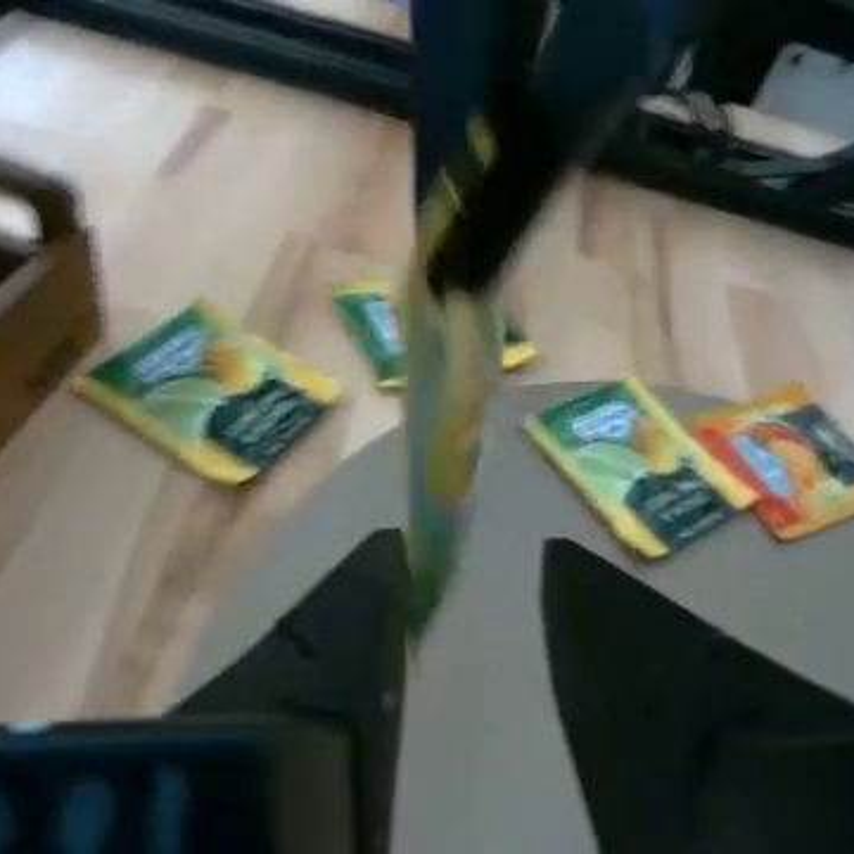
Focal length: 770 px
Q: Would shifting the green-and-yellow lemon-lime tea sachet at pixel column 209, row 392 to the right, in the camera's view, reduce its clearance from the yellow-green tea sachet at pixel column 364, row 297?
A: yes
Q: If the robot grabbed the green-and-yellow lemon-lime tea sachet at pixel column 209, row 392 when it meant to grab the yellow-green tea sachet at pixel column 364, row 297, did it err to the right or left?
A: left
Q: Reading the picture as a north-up map, is the yellow-green tea sachet at pixel column 364, row 297 further south than the orange sachet at pixel column 774, row 437?
A: no
